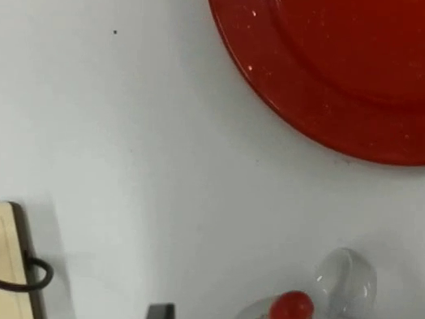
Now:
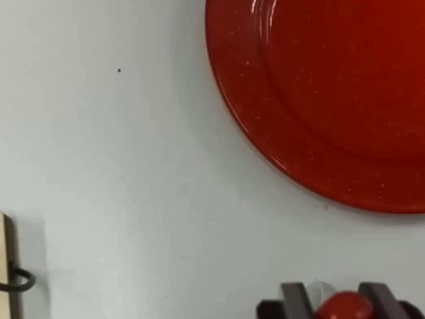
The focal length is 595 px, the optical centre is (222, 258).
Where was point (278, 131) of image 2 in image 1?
[291, 86]
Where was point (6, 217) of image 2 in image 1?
[14, 206]
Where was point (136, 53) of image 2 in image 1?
[130, 11]
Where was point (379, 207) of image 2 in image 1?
[404, 161]
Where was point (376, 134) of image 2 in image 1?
[396, 78]
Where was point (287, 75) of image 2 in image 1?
[296, 21]
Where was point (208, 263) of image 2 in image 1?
[227, 233]
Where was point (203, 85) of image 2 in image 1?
[206, 41]
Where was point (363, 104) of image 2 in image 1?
[381, 45]
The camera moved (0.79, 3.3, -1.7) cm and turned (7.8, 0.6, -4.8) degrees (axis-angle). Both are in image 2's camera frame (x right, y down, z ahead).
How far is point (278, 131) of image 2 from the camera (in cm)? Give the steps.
Same point in image 1: (291, 86)
Lens distortion: small
With the camera's turn undone = (291, 86) rotated by (-7.8, -0.6, 4.8) degrees = (293, 177)
Shift in y = 177 - 131 = 46 px
Pixels from centre = 177 - 258 = -81 px
Depth = (focal length * move down - pixels from centre * move ahead) / shift = (595 * 3.3 - (-81) * (-1.7)) / 46 = (1963.5 - 137.7) / 46 = 1825.8 / 46 = 39.7 cm
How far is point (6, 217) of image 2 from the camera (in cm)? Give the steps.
Same point in image 1: (14, 206)
Lens distortion: small
With the camera's turn undone = (14, 206) rotated by (-7.8, -0.6, 4.8) degrees = (10, 270)
Shift in y = 270 - 217 = 53 px
Pixels from centre = 270 - 258 = 12 px
Depth = (focal length * move down - pixels from centre * move ahead) / shift = (595 * 3.3 - 12 * (-1.7)) / 53 = (1963.5 - (-20.4)) / 53 = 1983.9 / 53 = 37.4 cm
